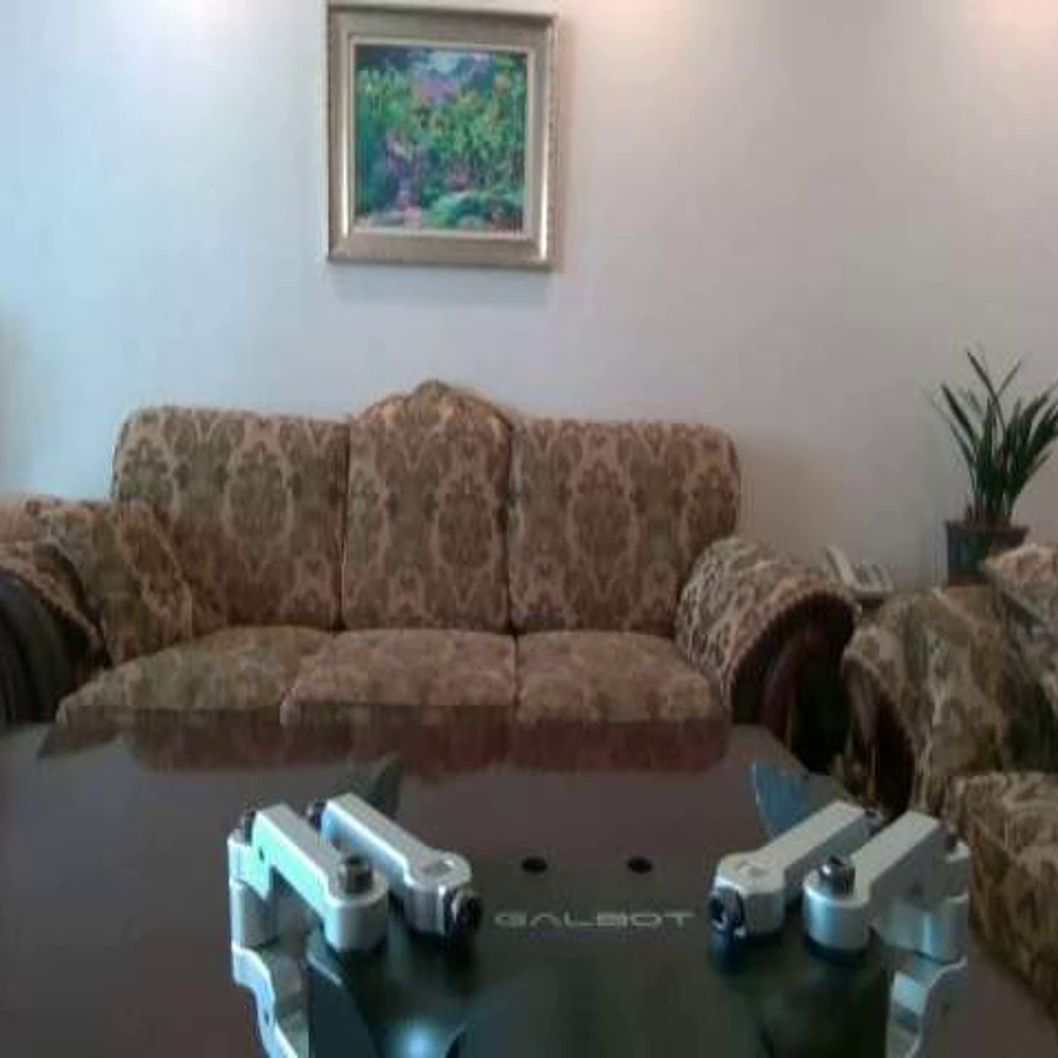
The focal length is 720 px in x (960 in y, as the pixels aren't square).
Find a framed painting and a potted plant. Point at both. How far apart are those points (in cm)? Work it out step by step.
Framed painting: pixel (441, 137), depth: about 256.8 cm
Potted plant: pixel (1001, 452), depth: about 248.1 cm
Offset in the image plane: about 213.9 cm
Depth offset = 256.8 - 248.1 = 8.7 cm
Distance = sqrt(offset in the image plane^2 + depth offset^2) = sqrt(213.9^2 + 8.7^2) = 214.1 cm
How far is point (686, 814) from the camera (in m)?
1.074
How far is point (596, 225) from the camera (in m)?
2.626
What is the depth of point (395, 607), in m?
2.318
